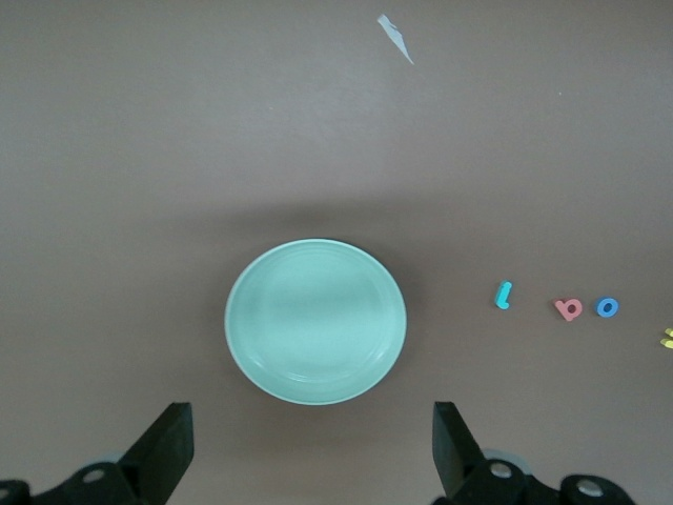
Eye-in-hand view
Q: Which is closer: the spot at (432, 23), the spot at (616, 461)?
A: spot at (432, 23)
Q: 100 centimeters: is the spot at (288, 340) farther than that from the camera?
A: No
Q: Tell me the distance from the viewpoint to the spot at (80, 274). Measure in centimeters. Roughly is fine. Leave out the unit.
A: 45
